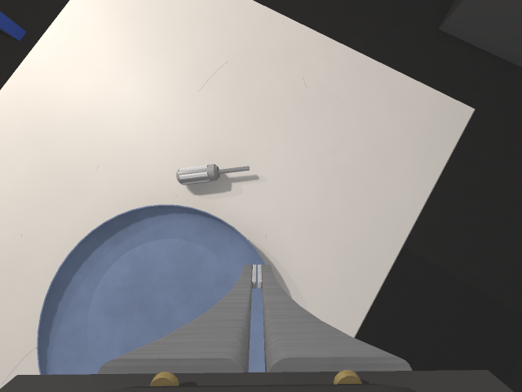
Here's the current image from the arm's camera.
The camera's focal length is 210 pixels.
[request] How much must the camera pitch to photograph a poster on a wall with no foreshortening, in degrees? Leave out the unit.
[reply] 82
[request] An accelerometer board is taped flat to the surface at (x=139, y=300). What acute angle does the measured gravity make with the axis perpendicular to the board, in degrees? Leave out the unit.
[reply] 0
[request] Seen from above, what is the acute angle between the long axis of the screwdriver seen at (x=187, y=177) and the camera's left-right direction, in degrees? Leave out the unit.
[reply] 6
